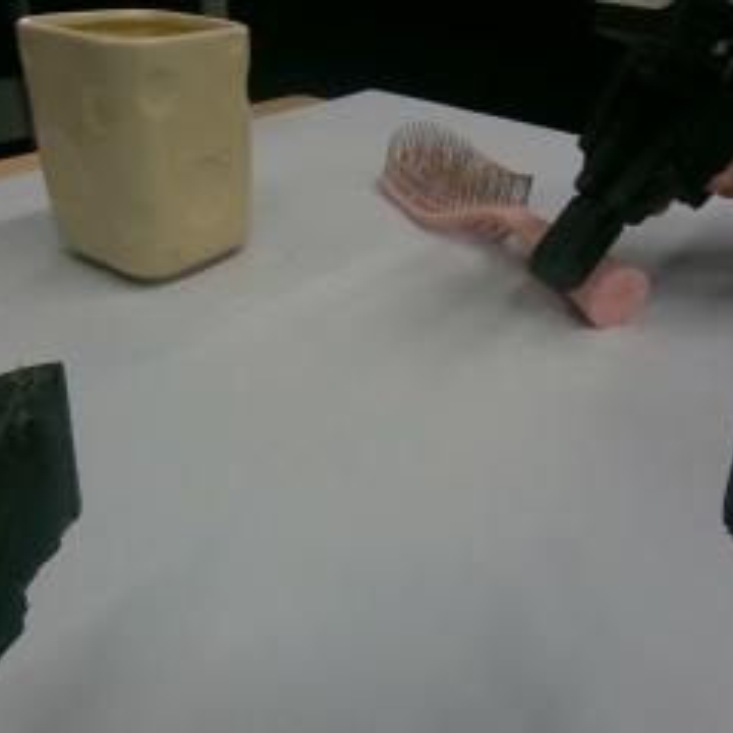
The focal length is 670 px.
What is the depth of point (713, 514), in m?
0.220
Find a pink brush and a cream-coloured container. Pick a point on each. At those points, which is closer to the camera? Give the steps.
Pink brush: at (462, 193), depth ≈ 41.7 cm
Cream-coloured container: at (135, 71), depth ≈ 26.6 cm
Compare the depths: 26.6 < 41.7
Answer: cream-coloured container
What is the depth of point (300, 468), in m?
0.226
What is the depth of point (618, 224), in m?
0.298
